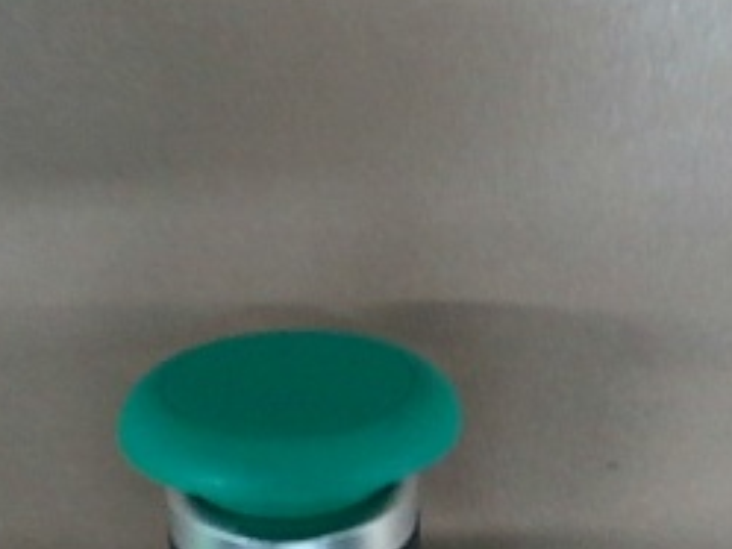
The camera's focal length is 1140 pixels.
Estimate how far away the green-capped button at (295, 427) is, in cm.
12.4
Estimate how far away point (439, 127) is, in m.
0.156
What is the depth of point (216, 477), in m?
0.117
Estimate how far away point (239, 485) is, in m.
0.116
